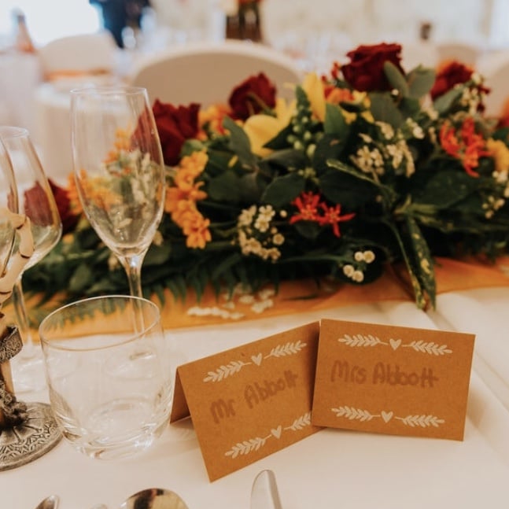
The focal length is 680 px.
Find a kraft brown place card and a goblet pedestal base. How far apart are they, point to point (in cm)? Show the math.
Kraft brown place card: pixel (392, 379), depth: about 43.9 cm
Goblet pedestal base: pixel (8, 442), depth: about 41.8 cm
Gap in the image plane: about 23.9 cm
Depth gap = 43.9 - 41.8 = 2.1 cm
Distance = sqrt(gap in the image plane^2 + depth gap^2) = sqrt(23.9^2 + 2.1^2) = 24.0 cm
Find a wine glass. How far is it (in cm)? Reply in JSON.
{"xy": [42, 246], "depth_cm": 48.4}
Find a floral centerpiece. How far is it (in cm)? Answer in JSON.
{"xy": [359, 185], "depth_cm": 58.0}
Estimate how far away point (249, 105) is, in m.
0.680
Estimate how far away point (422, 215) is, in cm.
61.4
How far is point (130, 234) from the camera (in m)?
0.496
